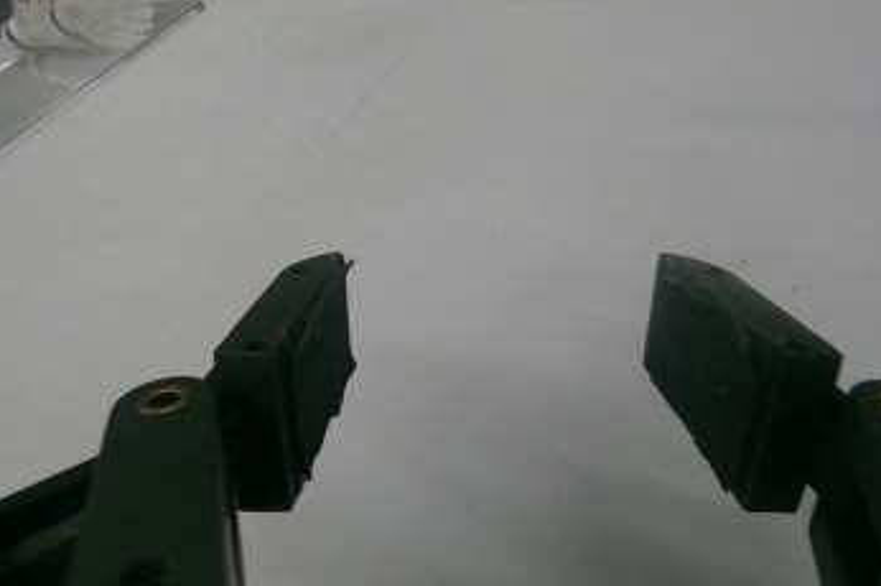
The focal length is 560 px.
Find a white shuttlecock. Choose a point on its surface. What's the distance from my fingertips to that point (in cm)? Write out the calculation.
Where the fingertips would meet: pixel (498, 312), depth ≈ 11.2 cm
White shuttlecock: pixel (80, 11), depth ≈ 41.0 cm
Forward = object depth - fingertip depth = 41.0 - 11.2 = 29.8 cm
Right of the fingertips ≈ -28.9 cm
Down from the fingertips ≈ -20.7 cm
Straight-line distance = √(forward² + right² + down²) = √(29.8² + (-28.9)² + (-20.7)²) = 46.4 cm
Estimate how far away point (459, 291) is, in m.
0.169
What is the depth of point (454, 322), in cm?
16.2
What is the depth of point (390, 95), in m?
0.264
